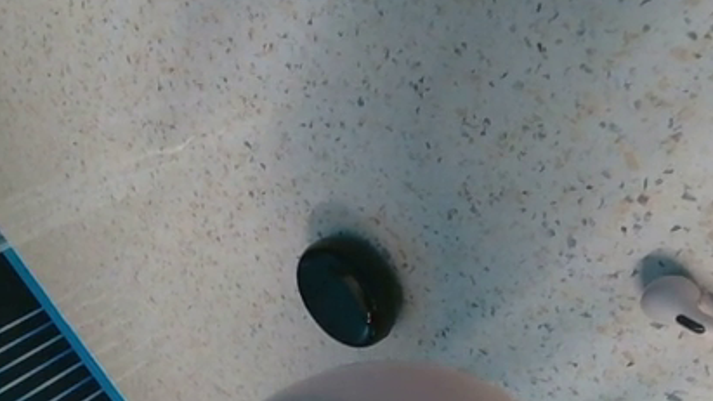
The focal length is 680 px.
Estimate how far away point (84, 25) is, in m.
0.358
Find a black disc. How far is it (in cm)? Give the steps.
Position in the image: (351, 292)
Opposite edges: (317, 241), (381, 337)
Size in the image = sqrt((381 - 317)^2 + (337 - 241)^2) = 115 px
True size ≈ 4.6 cm
Depth = focal length * true size / size in the image = 680 * 4.6 / 115 = 27.2 cm
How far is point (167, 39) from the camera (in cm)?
31.0
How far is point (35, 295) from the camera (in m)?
0.727
